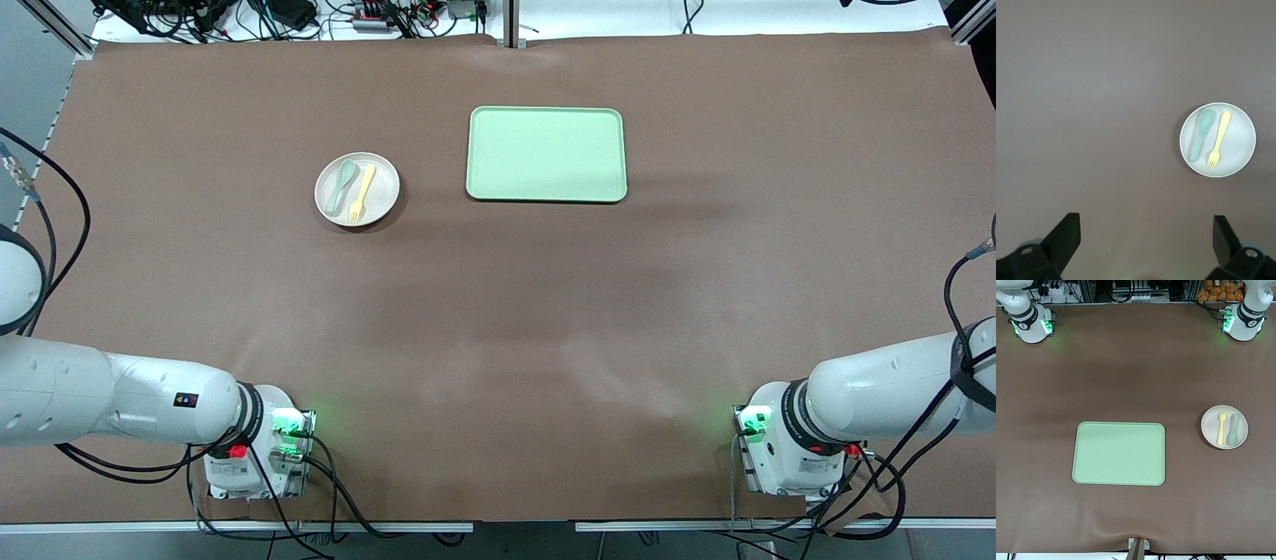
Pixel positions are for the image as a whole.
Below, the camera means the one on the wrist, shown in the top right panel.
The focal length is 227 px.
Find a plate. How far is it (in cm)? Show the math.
Pixel: (1240, 140)
Edges: (1179, 140), (1255, 140)
Apparent size = 1255 - 1179 = 76 px
Real size ~ 20.6 cm
Depth = focal length * real size / apparent size = 227 * 20.6 / 76 = 61.5 cm
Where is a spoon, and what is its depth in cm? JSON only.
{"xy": [1200, 134], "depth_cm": 60.8}
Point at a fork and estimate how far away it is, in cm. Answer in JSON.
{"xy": [1218, 140], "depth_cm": 61.2}
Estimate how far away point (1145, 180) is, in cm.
64.1
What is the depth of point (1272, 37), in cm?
57.7
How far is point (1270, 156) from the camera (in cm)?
62.0
